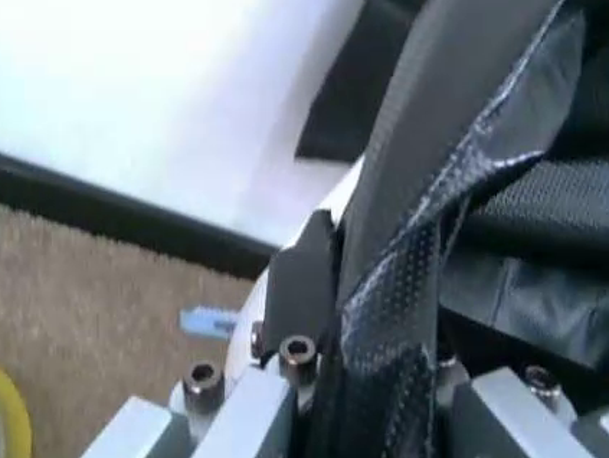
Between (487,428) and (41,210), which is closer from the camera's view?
(487,428)

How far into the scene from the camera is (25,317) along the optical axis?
1.340 ft

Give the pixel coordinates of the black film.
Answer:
[395,324]

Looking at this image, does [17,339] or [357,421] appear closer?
[357,421]

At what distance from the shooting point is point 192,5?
341 millimetres

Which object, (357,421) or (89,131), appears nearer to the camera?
(357,421)

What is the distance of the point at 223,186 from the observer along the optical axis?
1.544 feet

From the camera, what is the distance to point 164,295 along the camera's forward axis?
19.49 inches

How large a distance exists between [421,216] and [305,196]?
40.8 centimetres

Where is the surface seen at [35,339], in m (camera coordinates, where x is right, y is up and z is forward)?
(-0.238, -0.073, 0.405)

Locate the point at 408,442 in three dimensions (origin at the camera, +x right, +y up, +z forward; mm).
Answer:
(19, -30, 86)

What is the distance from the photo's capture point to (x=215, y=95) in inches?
15.58

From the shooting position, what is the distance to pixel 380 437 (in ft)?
0.283

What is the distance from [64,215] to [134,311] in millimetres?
99

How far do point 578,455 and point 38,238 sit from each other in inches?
18.88

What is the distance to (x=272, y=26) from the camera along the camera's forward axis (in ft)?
1.187

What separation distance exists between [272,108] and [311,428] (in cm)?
34.2

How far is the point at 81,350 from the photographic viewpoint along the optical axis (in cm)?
42.3
